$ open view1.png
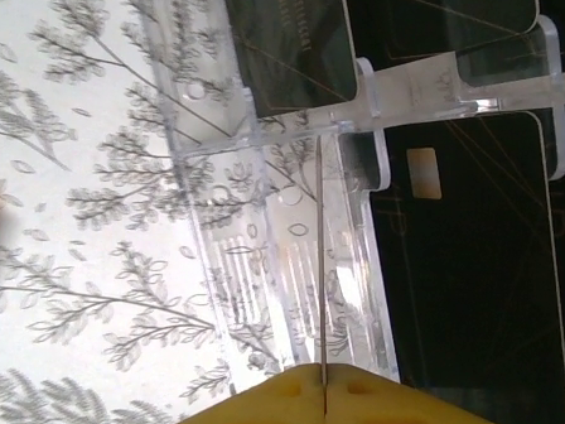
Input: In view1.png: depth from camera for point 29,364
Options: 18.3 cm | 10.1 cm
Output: 18.3 cm
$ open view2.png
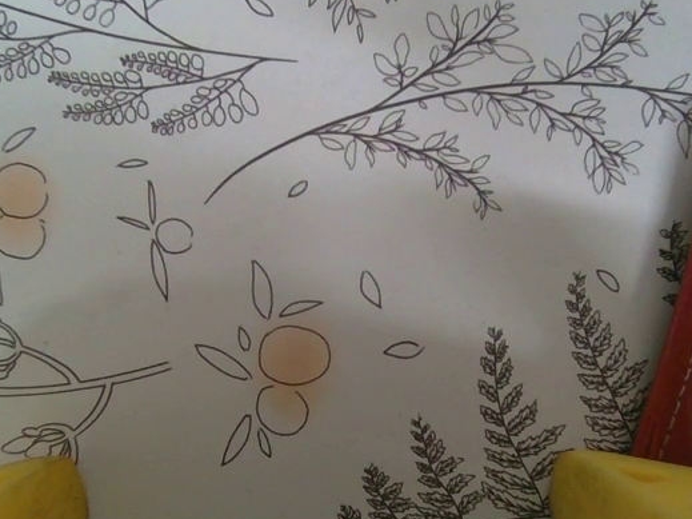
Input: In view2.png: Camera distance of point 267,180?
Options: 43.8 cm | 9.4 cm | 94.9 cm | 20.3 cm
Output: 9.4 cm
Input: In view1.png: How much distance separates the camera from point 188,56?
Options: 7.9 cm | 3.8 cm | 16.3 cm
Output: 16.3 cm
